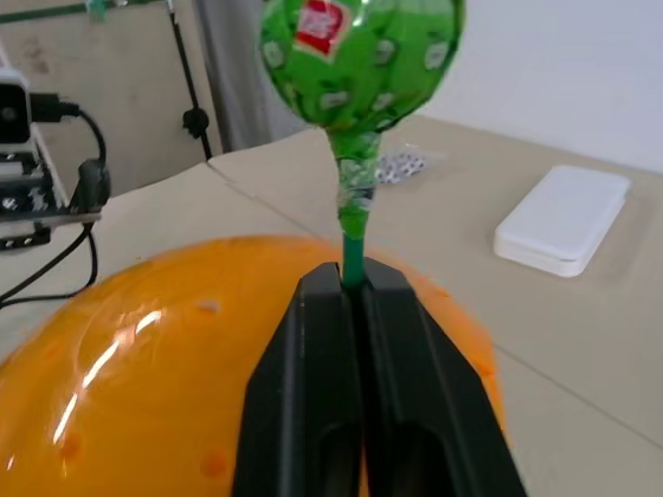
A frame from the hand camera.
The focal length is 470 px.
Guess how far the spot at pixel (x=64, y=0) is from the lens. 86.5 centimeters
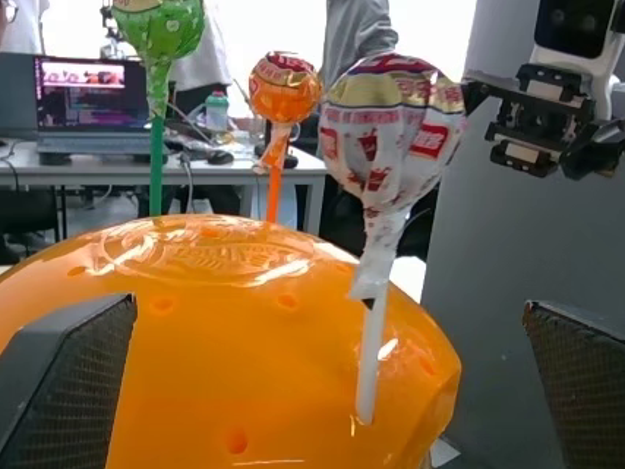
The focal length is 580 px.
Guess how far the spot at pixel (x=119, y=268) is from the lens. 15.4 centimeters
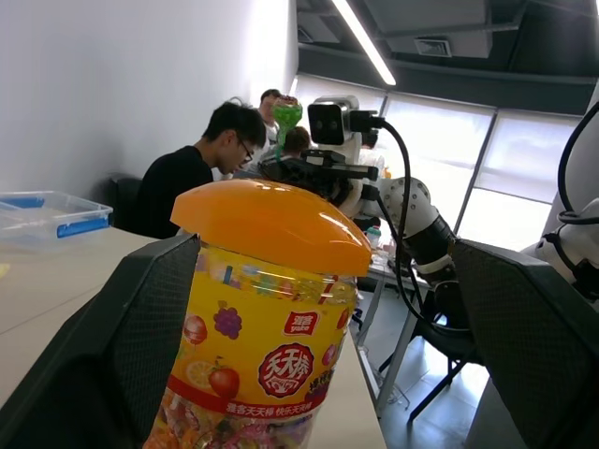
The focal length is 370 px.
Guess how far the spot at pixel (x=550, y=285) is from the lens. 6.8 centimeters
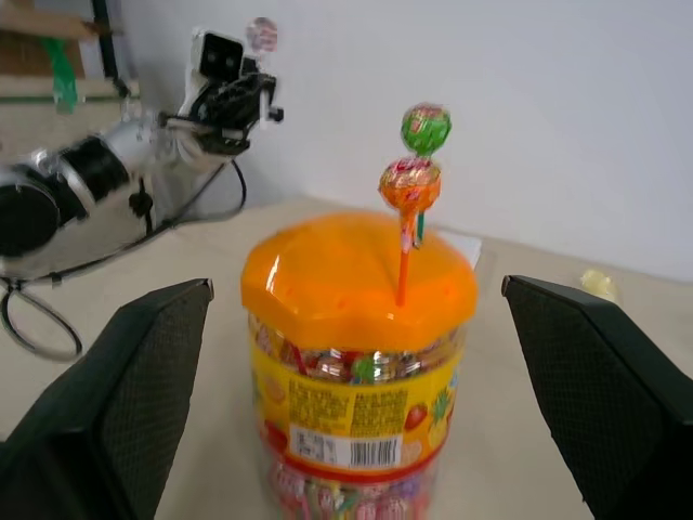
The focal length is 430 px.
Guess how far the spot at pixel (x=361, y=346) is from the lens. 17.8 centimeters
